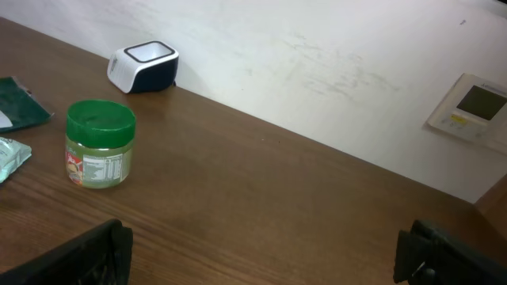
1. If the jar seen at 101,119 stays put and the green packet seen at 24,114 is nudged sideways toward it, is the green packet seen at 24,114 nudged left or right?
right
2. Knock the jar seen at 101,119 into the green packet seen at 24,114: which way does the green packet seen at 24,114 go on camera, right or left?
left
